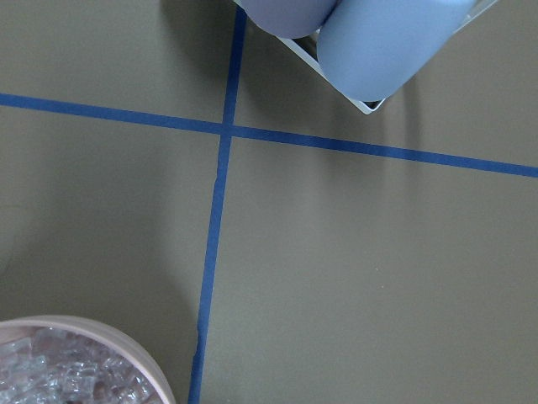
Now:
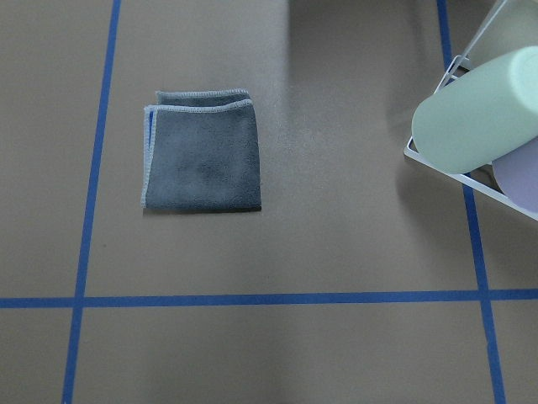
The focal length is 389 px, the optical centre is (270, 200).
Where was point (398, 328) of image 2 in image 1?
[126, 149]
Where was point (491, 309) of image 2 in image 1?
[230, 145]
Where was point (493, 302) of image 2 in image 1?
[233, 138]
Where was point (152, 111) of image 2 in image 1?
out of view
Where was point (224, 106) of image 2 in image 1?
out of view
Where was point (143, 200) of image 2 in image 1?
out of view
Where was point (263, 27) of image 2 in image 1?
out of view
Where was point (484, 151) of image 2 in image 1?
out of view
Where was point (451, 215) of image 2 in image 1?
[214, 39]
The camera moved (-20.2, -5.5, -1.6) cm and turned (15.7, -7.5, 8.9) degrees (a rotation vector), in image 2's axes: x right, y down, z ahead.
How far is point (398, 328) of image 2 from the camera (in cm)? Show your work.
Same point in image 1: (126, 149)
Lens distortion: small
With the camera's turn undone = (126, 149) rotated by (-15.7, 7.5, -8.9) degrees = (183, 274)
Disparity in x = 183 - 398 = -215 px
Pixels from centre = 183 - 270 = -87 px
Depth = (focal length · move right - pixels from centre · move ahead) / disparity = (389 · (-20.2) - (-87) · (-1.6)) / (-215) = (-7857.8 - 139.2) / (-215) = -7997 / (-215) = 37.2 cm
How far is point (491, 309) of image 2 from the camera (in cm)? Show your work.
Same point in image 1: (230, 145)
Lens distortion: small
With the camera's turn undone = (230, 145) rotated by (-15.7, 7.5, -8.9) degrees = (281, 255)
Disparity in x = 281 - 491 = -210 px
Pixels from centre = 281 - 270 = 11 px
Depth = (focal length · move right - pixels from centre · move ahead) / disparity = (389 · (-20.2) - 11 · (-1.6)) / (-210) = (-7857.8 - (-17.6)) / (-210) = -7840.2 / (-210) = 37.3 cm
